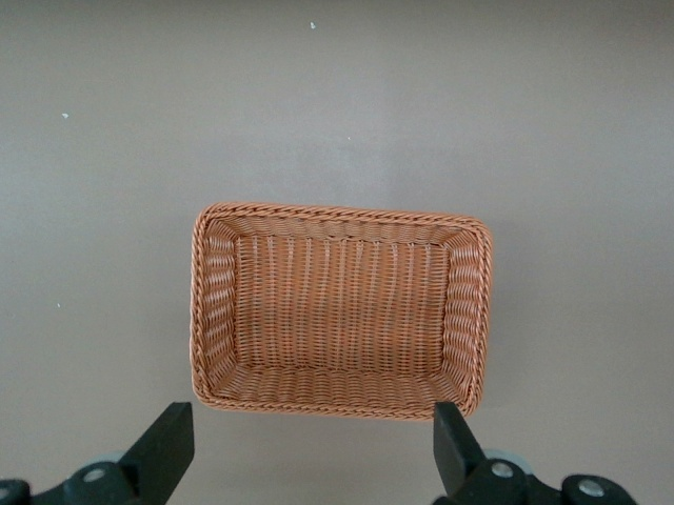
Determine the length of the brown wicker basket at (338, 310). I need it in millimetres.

341 mm

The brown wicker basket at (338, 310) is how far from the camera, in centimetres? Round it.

53 cm

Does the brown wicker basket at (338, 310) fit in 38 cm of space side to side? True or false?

True

